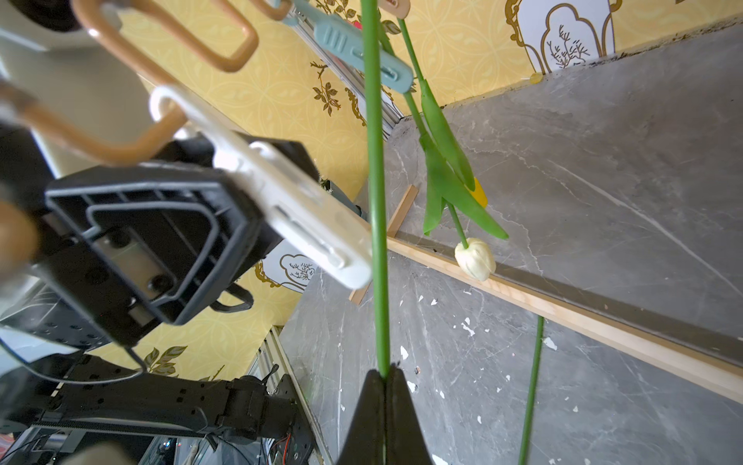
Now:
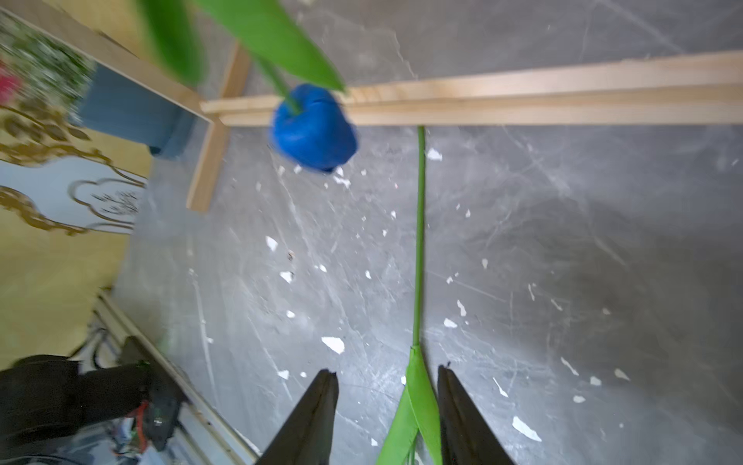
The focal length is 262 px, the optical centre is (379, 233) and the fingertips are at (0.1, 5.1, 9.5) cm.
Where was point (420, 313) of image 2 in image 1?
out of view
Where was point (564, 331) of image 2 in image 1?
out of view
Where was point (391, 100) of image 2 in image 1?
[518, 300]
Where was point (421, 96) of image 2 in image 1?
[543, 309]
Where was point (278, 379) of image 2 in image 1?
out of view
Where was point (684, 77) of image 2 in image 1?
out of view
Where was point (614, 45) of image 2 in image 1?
[732, 320]
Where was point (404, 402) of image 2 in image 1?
out of view
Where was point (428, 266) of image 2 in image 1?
[533, 438]
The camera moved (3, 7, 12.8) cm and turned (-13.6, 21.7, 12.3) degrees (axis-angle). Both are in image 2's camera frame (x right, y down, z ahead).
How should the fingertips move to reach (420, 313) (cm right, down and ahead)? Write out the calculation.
In image 1: out of view, so can't triangulate
Depth by eye ≈ 20.8 cm
Right of the camera ≈ 3.2 cm
Down from the camera ≈ 5.9 cm
Offset = (right, down, depth) - fingertips = (3.2, 5.9, 20.8) - (0.1, 5.1, 9.5) = (3.1, 0.8, 11.3) cm
Would closing now pinch that exact spot? no
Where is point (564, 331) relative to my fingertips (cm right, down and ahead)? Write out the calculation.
In image 1: out of view, so can't triangulate
Depth by eye ≈ 16.2 cm
Right of the camera ≈ 11.5 cm
Down from the camera ≈ 5.6 cm
Offset = (right, down, depth) - fingertips = (11.5, 5.6, 16.2) - (0.1, 5.1, 9.5) = (11.4, 0.5, 6.7) cm
Would closing now pinch that exact spot? no
